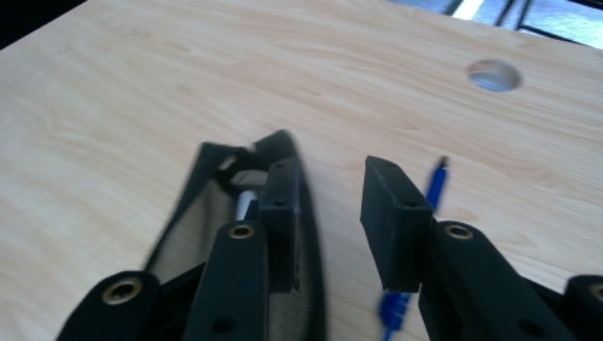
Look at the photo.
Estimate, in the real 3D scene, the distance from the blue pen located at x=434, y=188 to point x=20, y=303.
30.8 cm
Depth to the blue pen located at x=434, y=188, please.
23.3 cm
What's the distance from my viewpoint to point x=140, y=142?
29.1 cm
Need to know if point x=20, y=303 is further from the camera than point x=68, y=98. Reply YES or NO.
NO
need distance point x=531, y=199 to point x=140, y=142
33.4 cm
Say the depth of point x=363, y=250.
21.8 cm
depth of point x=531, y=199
22.9 cm
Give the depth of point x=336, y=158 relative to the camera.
26.4 cm
